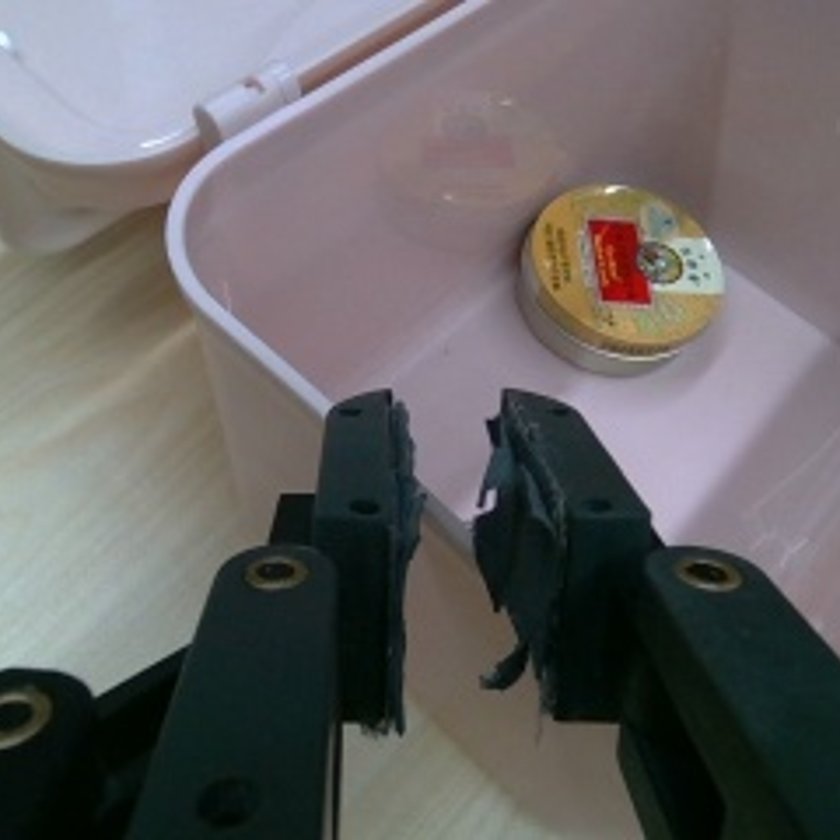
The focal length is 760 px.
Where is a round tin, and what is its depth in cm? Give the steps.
Position in the image: (624, 274)
Edge pixels: (546, 209), (682, 345)
Size in pixels = √((682 − 546)² + (345 − 209)²) = 192 px
Physical size ≈ 6.8 cm
Distance = focal length × physical size ÷ size in pixels = 760 × 6.8 ÷ 192 = 26.9 cm
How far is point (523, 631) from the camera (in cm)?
8.6
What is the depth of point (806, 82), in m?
0.24
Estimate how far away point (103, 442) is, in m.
0.25
